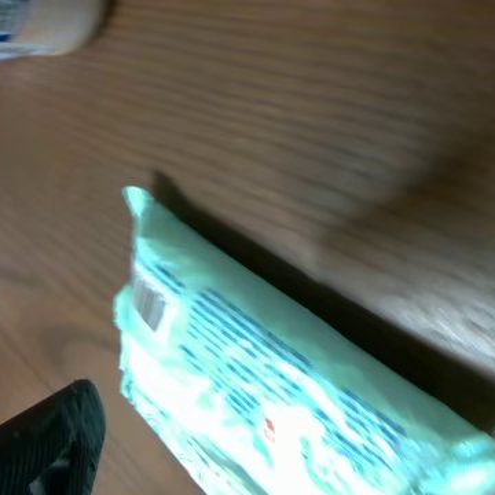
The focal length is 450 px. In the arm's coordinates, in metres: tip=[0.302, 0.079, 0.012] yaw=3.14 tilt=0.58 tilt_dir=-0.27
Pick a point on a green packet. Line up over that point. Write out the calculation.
Green packet: pixel (281, 413)
Going straight down, the gripper lands at: (349, 375)
Gap right in the picture ≈ -0.016 m
Gap up in the picture ≈ -0.014 m
Picture right, in the arm's axes = (cos(yaw), sin(yaw)) = (cos(3.14), sin(3.14)) = (-1.000, 0.002)
Picture up, in the arm's axes = (-sin(yaw), cos(yaw)) = (-0.002, -1.000)
Move = gap right × picture right + gap up × picture up = -0.016 × (-1.000, 0.002) + (-0.014) × (-0.002, -1.000) = (0.016, 0.014) m
Goal = tip + move = (0.302, 0.079) + (0.016, 0.014) = (0.318, 0.093) m
Length of the move = √(0.016² + 0.014²) = 0.021 m
Lined up before the move (within 0.02 m)? 0.021 ≥ 0.02, so no
